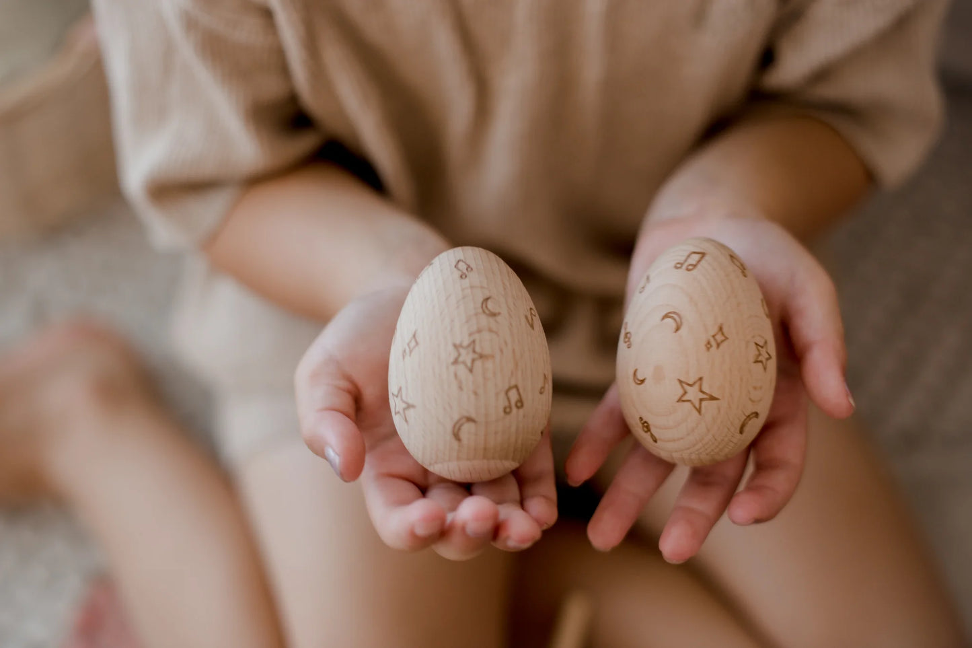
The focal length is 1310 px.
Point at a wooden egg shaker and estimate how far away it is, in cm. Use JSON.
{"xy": [469, 368], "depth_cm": 38.8}
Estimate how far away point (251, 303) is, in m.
0.532
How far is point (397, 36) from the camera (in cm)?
47.4
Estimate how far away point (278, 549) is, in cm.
50.2
